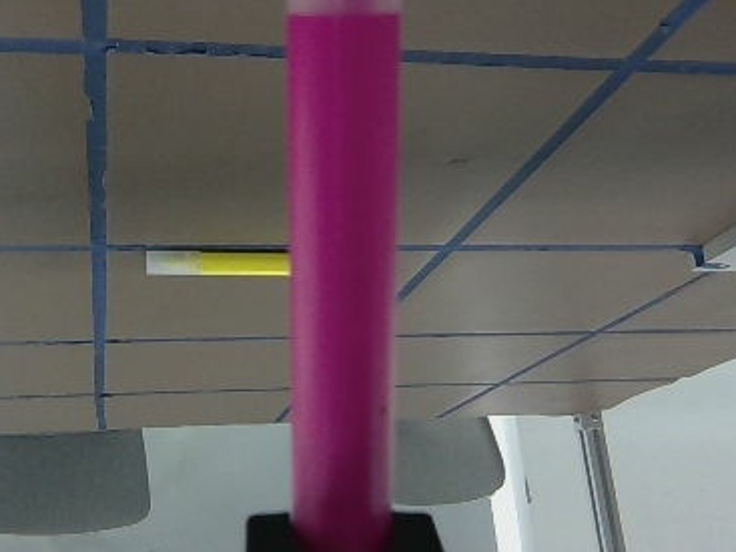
Relative to the camera, point 105,11 sits at a depth of 347 mm.
The distance of point 586,173 from point 528,207 is about 54 mm.
The estimated depth of point 586,173 from the camera is 551 mm.
Straight-line distance, point 660,362 to point 105,11: 885 mm.
The direct distance between point 339,121 and point 630,141 works out to 425 mm.
Of the two, point 528,207 and point 660,362, the farther is point 660,362.
